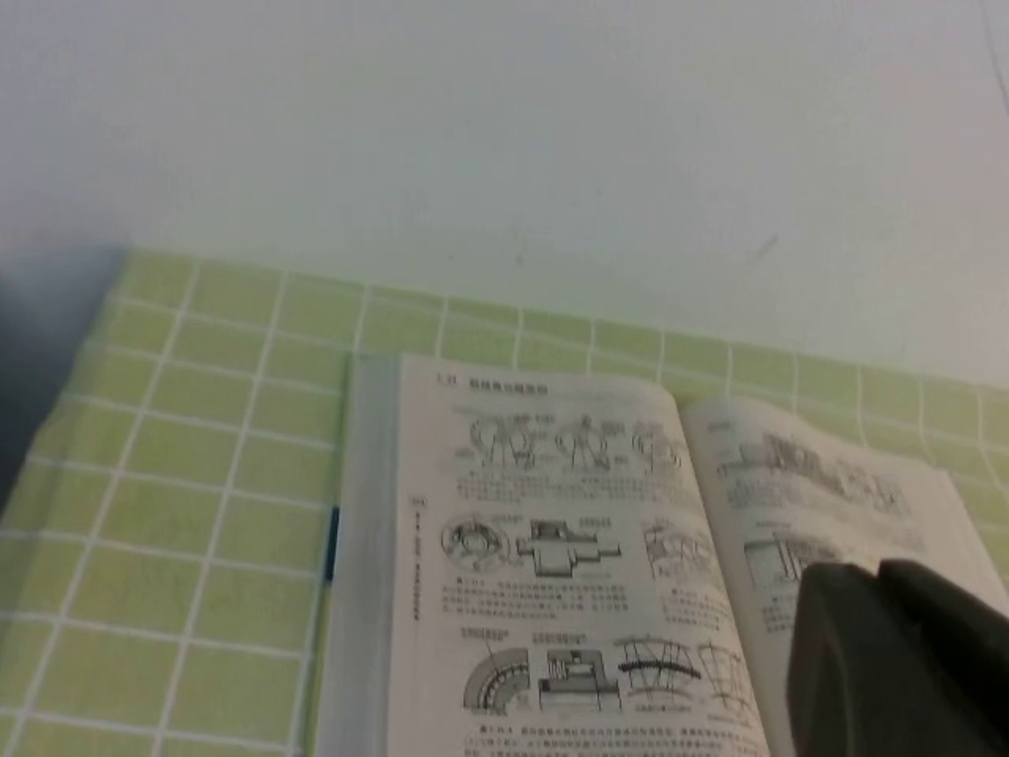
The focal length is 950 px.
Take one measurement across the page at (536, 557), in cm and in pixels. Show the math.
Physical size ≈ 16.3 cm
Opposite edges: (398, 557), (714, 557)
Size in pixels = 714 - 398 = 316 px
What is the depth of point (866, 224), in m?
0.588
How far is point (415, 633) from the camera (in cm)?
41.6
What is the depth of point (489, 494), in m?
0.483
